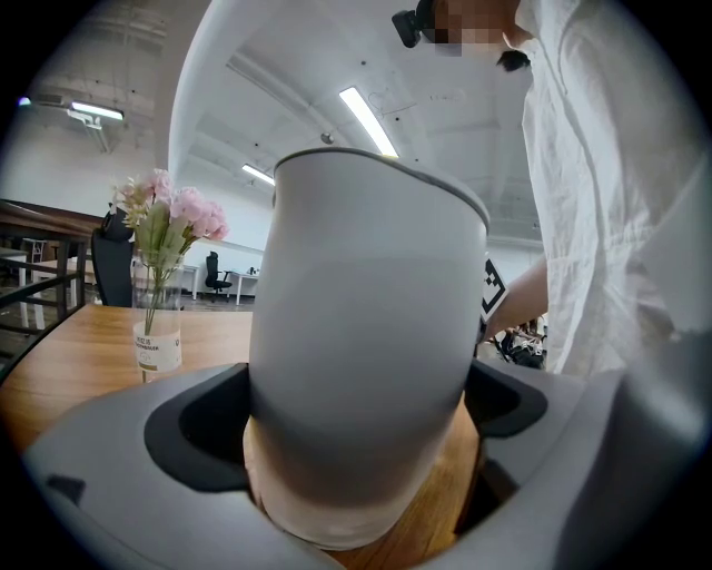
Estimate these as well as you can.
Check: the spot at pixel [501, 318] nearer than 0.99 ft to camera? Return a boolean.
True

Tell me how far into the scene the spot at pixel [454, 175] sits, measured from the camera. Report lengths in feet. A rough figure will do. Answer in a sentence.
The spot at pixel [454, 175] lies at roughly 10 ft from the camera.

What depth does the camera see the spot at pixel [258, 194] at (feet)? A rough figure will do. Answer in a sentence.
The spot at pixel [258, 194] lies at roughly 13 ft from the camera.

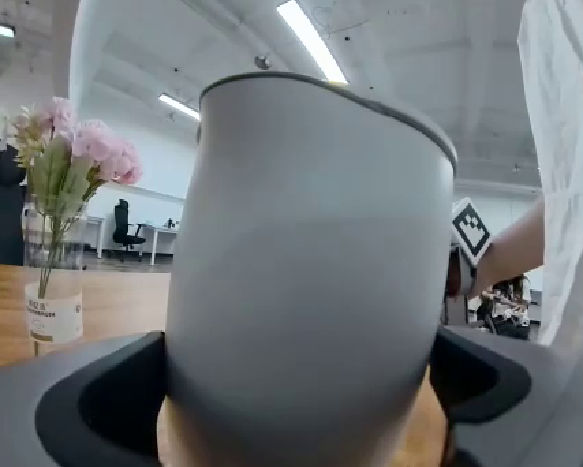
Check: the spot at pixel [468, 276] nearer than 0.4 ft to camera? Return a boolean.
False

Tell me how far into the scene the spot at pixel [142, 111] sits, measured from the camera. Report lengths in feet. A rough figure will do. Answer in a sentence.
The spot at pixel [142, 111] lies at roughly 11 ft from the camera.

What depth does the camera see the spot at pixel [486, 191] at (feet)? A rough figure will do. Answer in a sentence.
The spot at pixel [486, 191] lies at roughly 11 ft from the camera.

